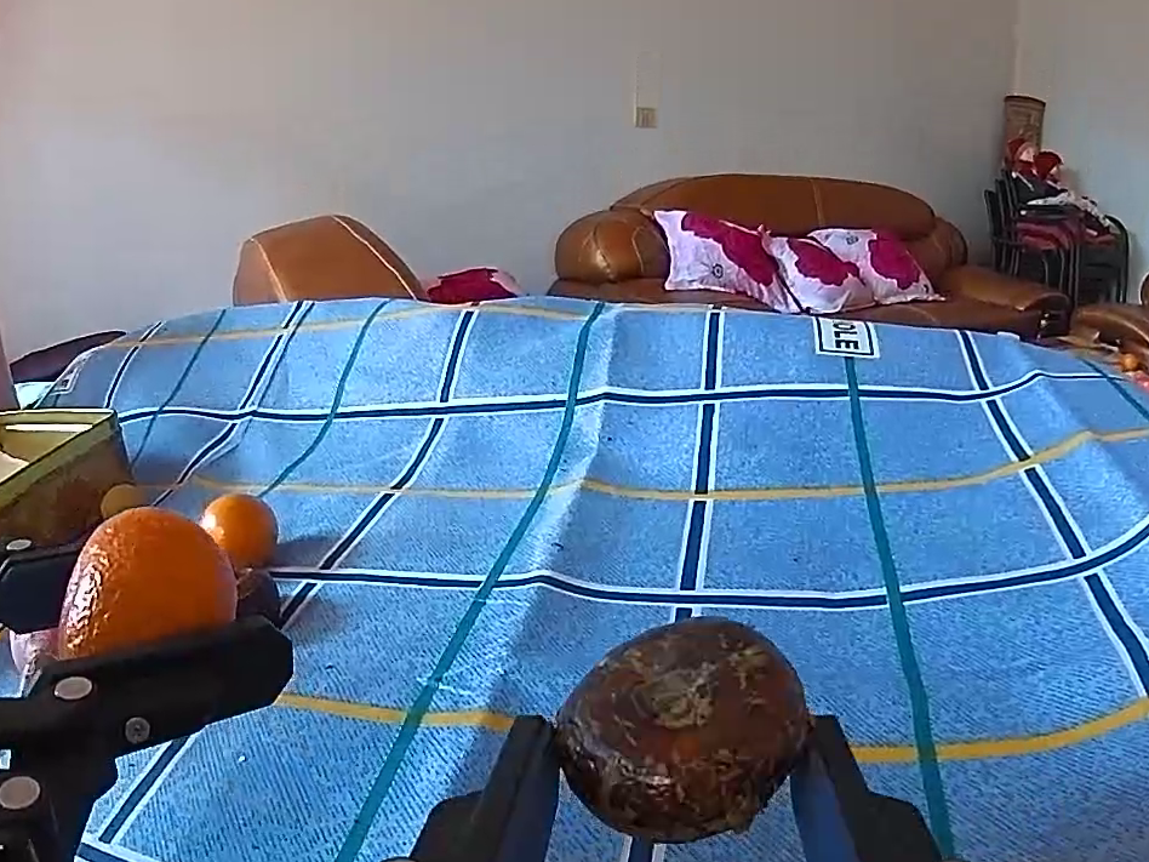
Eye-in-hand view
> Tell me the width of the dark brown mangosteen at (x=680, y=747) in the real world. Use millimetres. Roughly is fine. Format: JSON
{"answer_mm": 38}
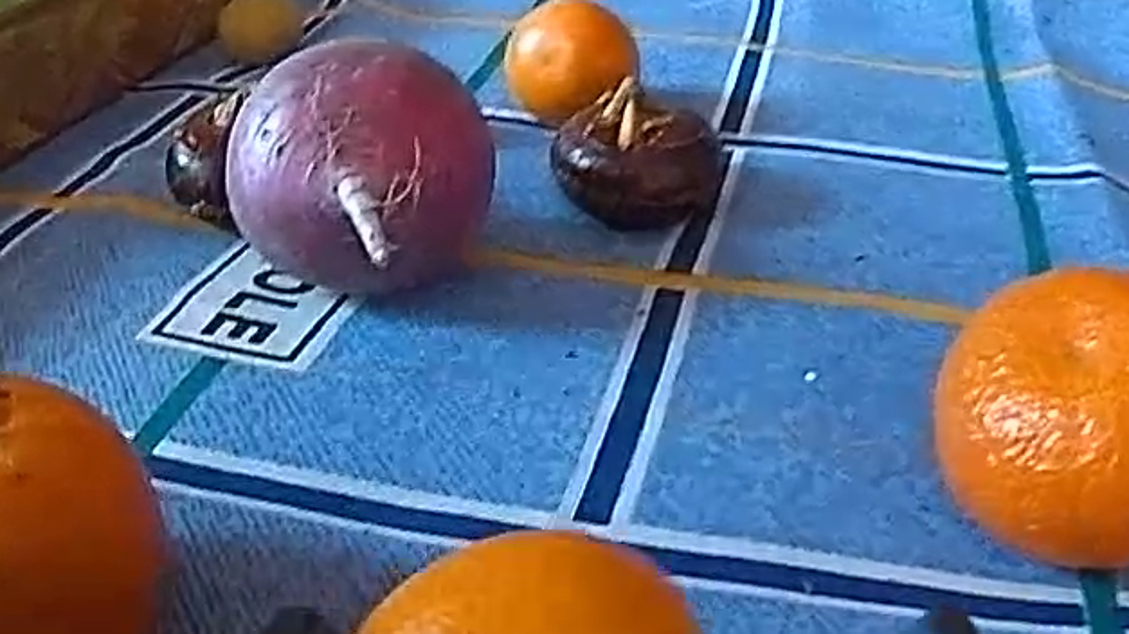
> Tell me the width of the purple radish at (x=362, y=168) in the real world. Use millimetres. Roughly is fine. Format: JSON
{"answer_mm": 52}
